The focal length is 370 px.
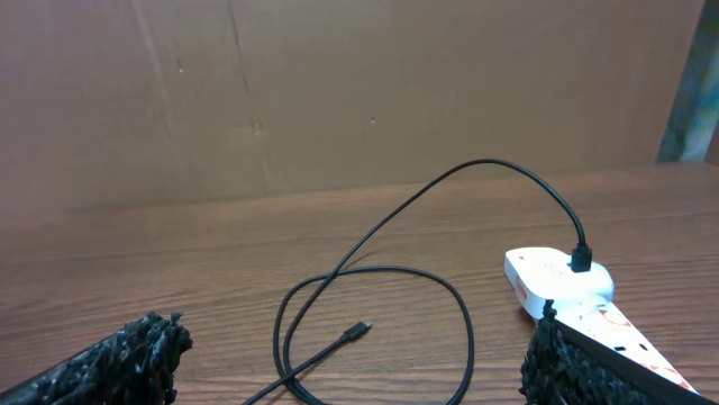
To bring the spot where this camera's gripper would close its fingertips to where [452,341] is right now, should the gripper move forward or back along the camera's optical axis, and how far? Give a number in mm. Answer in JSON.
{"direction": "forward", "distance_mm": 226}

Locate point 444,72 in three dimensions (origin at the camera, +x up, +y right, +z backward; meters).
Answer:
(0.196, 0.135, -0.556)

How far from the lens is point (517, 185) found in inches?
23.13

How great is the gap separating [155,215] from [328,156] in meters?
0.310

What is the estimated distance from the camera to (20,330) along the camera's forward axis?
38.9 centimetres

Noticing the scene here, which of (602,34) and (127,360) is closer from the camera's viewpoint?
(127,360)

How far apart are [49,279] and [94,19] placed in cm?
37.8

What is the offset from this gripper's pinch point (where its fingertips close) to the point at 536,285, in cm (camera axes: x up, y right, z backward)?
(-3.6, 15.1, -20.9)

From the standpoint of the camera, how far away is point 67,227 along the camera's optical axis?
1.999 feet

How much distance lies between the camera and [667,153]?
60.3 cm

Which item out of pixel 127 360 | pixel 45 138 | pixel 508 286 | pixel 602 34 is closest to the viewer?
pixel 127 360

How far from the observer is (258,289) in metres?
0.409

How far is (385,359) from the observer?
0.310 m

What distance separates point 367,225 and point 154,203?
0.410 metres

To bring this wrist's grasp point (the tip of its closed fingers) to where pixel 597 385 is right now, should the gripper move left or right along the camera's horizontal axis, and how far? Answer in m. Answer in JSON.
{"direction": "right", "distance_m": 0.047}

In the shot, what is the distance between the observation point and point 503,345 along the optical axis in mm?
310

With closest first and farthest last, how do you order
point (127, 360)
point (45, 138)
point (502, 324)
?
point (127, 360) < point (502, 324) < point (45, 138)

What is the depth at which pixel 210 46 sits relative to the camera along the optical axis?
21.61 inches

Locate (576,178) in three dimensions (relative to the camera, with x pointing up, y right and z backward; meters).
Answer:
(0.037, 0.358, -0.588)

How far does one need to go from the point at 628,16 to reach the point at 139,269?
76.1 centimetres

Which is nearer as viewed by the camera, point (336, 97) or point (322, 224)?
point (322, 224)

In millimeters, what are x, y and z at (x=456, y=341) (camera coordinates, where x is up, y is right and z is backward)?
(-124, 88, -320)

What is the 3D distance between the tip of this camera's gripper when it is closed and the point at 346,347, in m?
0.250

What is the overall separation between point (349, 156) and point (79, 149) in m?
0.465

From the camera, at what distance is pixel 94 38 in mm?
547

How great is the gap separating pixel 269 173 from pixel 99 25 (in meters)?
0.331

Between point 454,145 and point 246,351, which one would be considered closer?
point 246,351
